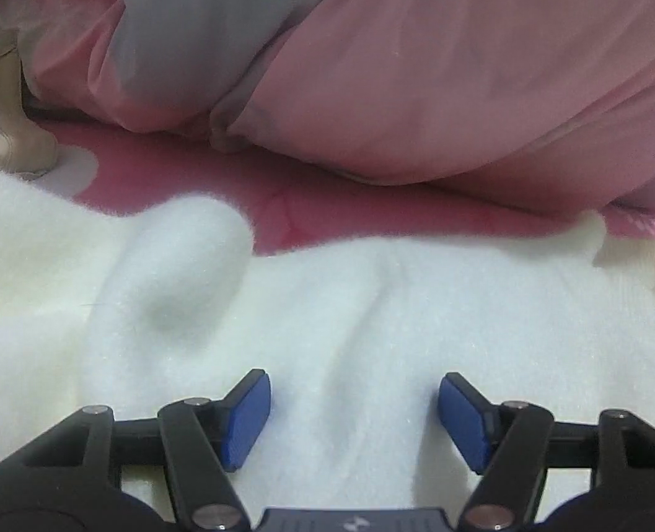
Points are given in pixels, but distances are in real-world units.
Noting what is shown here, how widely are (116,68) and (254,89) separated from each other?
0.086m

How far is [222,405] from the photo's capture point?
0.108 m

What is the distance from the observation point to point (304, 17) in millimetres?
195

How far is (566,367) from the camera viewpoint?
18.2 cm

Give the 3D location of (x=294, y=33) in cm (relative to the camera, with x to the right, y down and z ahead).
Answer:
(-1.6, -10.9, 19.9)

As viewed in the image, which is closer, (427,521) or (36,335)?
(427,521)

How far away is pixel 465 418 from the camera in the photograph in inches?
4.67

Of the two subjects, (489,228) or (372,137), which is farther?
(489,228)

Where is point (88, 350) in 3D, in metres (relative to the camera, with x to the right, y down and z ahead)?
(-0.071, 0.024, 0.124)

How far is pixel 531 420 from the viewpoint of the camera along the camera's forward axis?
3.51 inches

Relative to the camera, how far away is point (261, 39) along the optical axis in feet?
0.678

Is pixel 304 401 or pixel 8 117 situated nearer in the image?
pixel 304 401

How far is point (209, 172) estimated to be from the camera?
0.965ft

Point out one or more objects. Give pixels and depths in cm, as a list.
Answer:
- white sweater (350,321): 18.0 cm
- pink bedsheet (239,173): 30.0 cm

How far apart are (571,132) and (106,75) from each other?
0.936 ft

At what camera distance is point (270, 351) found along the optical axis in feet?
0.541

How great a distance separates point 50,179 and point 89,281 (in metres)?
0.160
